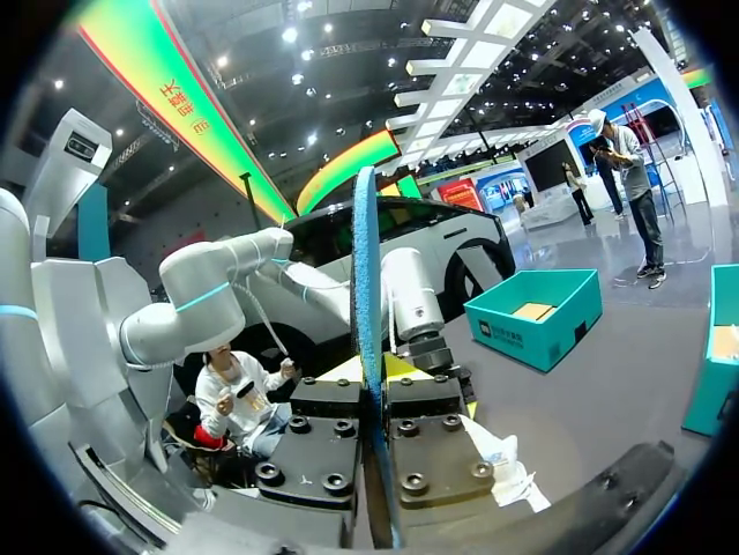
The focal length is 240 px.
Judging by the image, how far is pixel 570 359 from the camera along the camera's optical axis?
1.380 ft

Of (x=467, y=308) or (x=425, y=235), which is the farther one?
(x=425, y=235)

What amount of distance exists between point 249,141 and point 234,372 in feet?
20.114

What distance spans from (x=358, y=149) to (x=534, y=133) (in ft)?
21.982

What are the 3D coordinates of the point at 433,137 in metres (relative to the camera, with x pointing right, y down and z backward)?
(1.882, -4.143, -6.927)

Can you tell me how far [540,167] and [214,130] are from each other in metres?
8.509

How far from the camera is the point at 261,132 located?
5.128 m

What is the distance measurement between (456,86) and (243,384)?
25.688 feet

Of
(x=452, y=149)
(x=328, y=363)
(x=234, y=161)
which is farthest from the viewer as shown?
(x=452, y=149)

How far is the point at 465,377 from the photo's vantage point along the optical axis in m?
0.395

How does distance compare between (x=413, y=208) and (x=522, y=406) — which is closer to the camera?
(x=522, y=406)

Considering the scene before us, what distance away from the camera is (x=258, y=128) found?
4.988 meters

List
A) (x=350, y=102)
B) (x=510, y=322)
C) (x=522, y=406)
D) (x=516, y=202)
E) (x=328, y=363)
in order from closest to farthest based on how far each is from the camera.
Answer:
(x=522, y=406), (x=510, y=322), (x=328, y=363), (x=350, y=102), (x=516, y=202)

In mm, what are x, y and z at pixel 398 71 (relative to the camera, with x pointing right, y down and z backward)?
(616, -4983, -4782)

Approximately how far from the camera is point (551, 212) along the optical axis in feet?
16.037

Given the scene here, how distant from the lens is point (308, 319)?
8.624 feet

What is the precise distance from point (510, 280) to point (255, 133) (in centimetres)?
653.5

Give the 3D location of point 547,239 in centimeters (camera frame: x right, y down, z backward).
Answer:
(353.4, -53.9, -408.0)

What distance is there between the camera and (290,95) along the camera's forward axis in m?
4.511

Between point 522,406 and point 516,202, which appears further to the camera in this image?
point 516,202

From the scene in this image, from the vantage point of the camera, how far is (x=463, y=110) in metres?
6.553

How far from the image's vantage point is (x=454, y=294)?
281.8 cm

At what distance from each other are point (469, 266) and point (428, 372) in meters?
0.783
